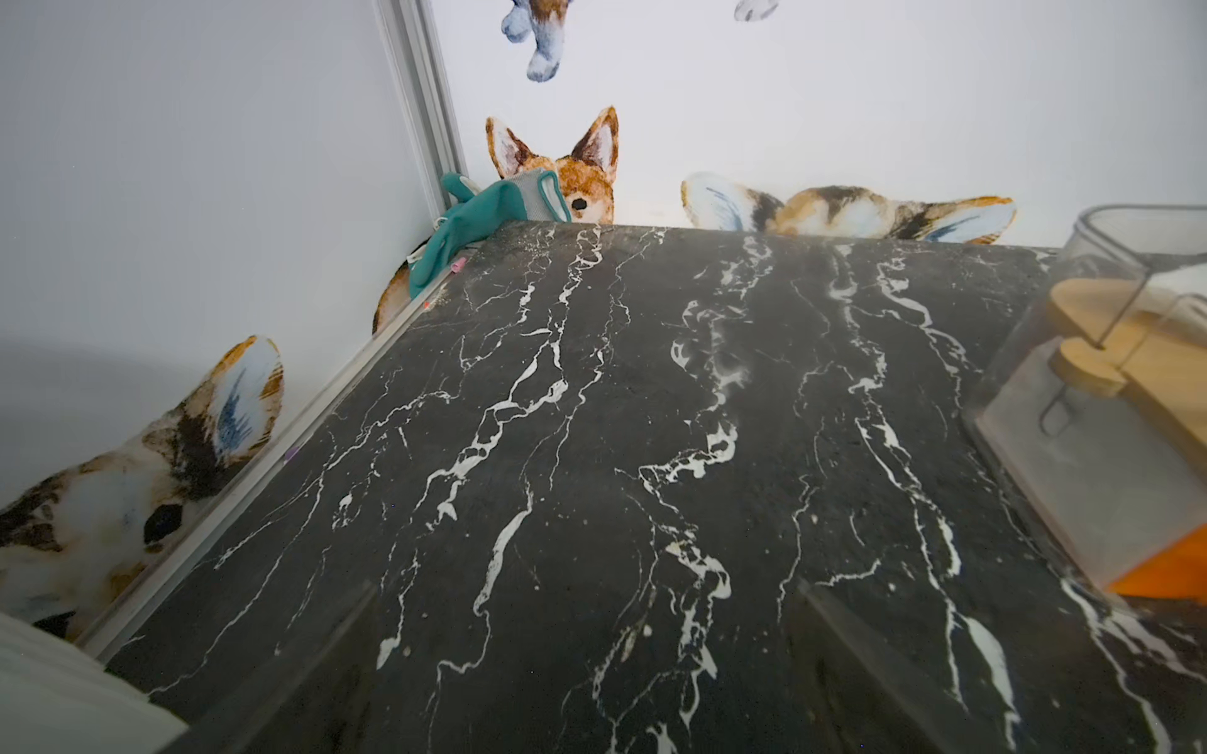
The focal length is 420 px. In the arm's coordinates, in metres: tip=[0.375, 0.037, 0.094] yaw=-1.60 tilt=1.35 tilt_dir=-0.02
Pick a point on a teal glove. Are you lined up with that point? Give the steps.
Teal glove: at (486, 218)
Going straight down, the gripper lands at: (602, 716)
Gap right in the picture ~ -0.110 m
Gap up in the picture ~ 0.389 m
Picture right, in the arm's axes = (cos(yaw), sin(yaw)) = (cos(-1.60), sin(-1.60)) = (-0.029, -1.000)
Picture up, in the arm's axes = (-sin(yaw), cos(yaw)) = (1.000, -0.029)
Move = gap right * picture right + gap up * picture up = -0.110 * (-0.029, -1.000) + 0.389 * (1.000, -0.029) = (0.392, 0.099) m
New position = tip + move = (0.375, 0.037) + (0.392, 0.099) = (0.767, 0.136) m
Length of the move = sqrt(0.392**2 + 0.099**2) = 0.404 m
Lined up (within 0.02 m)? 0.404 >= 0.02, so no
